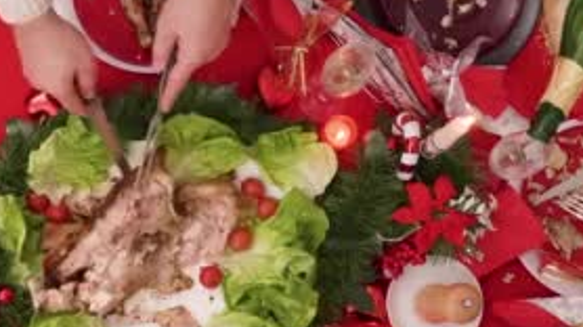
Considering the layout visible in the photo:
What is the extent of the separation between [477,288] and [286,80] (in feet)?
1.68

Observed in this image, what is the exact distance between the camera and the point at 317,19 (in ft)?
5.71

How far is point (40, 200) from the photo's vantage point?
1554 mm

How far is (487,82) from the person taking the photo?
177 centimetres

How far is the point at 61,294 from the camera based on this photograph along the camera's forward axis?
1522 millimetres

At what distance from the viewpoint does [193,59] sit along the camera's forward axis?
1518 mm

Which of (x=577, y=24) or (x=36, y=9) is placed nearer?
(x=36, y=9)

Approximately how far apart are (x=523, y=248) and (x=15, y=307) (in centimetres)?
91

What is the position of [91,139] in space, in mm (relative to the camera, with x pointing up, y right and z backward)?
(41, -338, -1547)

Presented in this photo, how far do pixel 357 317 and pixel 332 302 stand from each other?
96mm

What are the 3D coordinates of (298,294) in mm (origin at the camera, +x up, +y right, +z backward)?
(-221, 12, -1559)

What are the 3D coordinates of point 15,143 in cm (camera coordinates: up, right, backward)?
(4, -48, -158)

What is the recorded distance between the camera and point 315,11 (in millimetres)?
1759

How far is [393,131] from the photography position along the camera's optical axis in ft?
5.57

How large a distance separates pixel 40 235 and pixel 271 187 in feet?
1.36

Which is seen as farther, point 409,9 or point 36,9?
point 409,9

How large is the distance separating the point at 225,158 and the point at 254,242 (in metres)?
0.15

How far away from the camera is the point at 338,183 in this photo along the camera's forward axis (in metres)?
1.67

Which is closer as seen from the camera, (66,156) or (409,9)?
(66,156)

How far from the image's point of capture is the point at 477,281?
5.71 feet

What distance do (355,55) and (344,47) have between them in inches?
1.0
